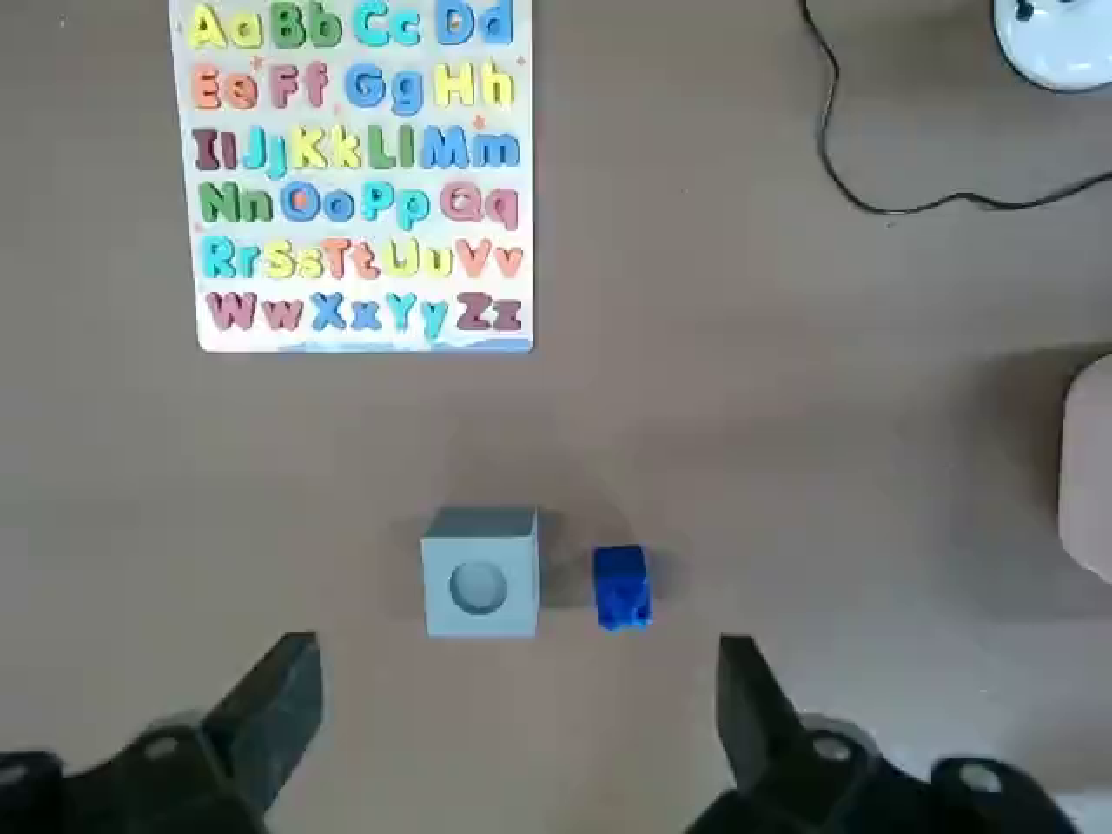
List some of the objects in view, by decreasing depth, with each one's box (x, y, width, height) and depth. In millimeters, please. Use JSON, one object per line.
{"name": "small blue block", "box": [592, 546, 61, 85], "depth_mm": 577}
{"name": "colorful alphabet board", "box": [170, 0, 363, 353], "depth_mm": 570}
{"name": "light blue cube", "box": [422, 507, 118, 131], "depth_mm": 567}
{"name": "black cable", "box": [798, 0, 314, 215], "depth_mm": 554}

